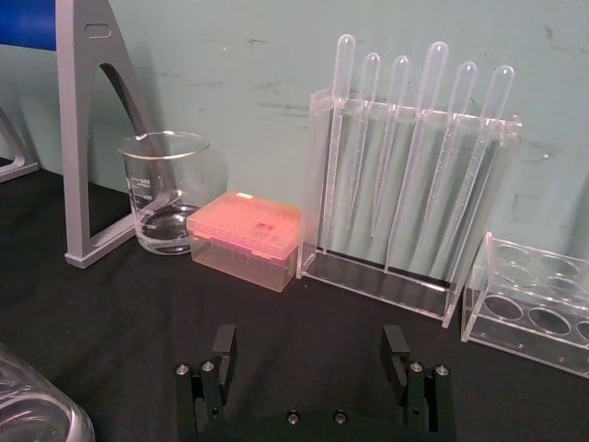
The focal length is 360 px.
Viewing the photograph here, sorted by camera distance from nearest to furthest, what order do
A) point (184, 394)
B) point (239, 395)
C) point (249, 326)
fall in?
point (184, 394) → point (239, 395) → point (249, 326)

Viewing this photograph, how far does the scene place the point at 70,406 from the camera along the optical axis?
0.22 m

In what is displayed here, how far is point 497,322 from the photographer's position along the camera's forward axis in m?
0.32

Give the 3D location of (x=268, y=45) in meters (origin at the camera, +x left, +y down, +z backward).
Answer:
(0.024, -0.172, -0.354)

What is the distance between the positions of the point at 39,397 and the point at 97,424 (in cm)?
5.1

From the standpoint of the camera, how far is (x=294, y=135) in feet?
1.27

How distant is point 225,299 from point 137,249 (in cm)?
13.5

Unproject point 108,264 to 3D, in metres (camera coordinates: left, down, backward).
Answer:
(0.196, 0.046, -0.383)

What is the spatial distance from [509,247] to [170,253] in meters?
0.35

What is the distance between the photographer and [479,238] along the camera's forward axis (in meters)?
0.32

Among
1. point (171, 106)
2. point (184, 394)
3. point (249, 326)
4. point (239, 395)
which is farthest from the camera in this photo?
point (171, 106)

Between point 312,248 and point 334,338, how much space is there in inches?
4.40

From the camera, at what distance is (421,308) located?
0.35m

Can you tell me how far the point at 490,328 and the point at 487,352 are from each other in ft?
0.07

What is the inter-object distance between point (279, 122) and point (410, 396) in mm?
315

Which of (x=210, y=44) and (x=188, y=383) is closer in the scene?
(x=188, y=383)

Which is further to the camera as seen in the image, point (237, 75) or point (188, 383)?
point (237, 75)

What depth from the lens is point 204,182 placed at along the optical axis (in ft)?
1.30

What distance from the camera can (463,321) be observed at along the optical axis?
0.33 metres

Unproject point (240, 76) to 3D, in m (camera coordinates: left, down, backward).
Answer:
(0.055, -0.152, -0.381)

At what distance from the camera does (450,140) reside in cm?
31.5

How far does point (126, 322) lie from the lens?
0.32 meters

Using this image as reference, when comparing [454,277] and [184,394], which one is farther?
[454,277]
